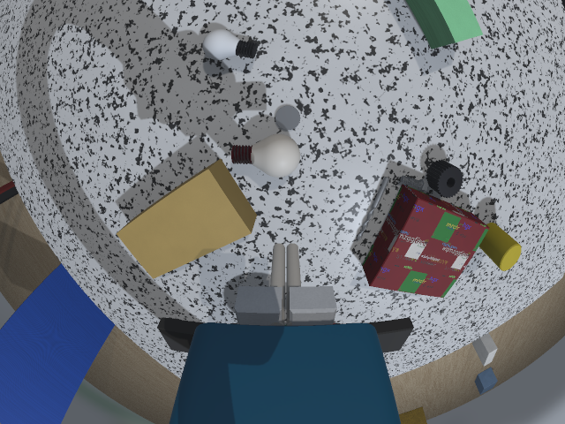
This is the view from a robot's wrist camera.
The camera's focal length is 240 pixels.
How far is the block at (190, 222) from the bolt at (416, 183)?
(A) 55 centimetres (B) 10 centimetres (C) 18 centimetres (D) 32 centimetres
C

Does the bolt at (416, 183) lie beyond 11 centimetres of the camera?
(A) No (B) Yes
B

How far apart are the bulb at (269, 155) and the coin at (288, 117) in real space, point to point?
4 centimetres

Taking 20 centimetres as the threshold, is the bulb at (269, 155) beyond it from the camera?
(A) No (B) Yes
A

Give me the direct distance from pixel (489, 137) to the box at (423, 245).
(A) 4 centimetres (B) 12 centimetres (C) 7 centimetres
B

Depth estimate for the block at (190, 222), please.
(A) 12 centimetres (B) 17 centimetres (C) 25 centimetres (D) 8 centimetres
B

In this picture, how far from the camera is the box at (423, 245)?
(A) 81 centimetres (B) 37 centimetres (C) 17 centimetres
C

